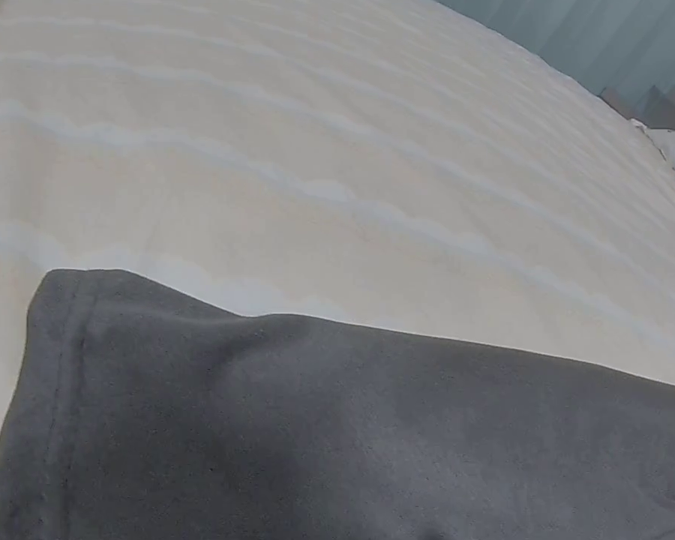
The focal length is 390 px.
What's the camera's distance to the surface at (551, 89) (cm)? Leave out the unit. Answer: 74.0
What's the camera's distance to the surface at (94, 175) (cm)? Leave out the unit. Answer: 14.8
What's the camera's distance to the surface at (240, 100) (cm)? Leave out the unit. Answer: 22.5
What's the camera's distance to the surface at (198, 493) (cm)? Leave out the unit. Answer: 7.9
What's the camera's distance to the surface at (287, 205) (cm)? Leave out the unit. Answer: 17.8
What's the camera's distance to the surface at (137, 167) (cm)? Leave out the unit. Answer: 16.0
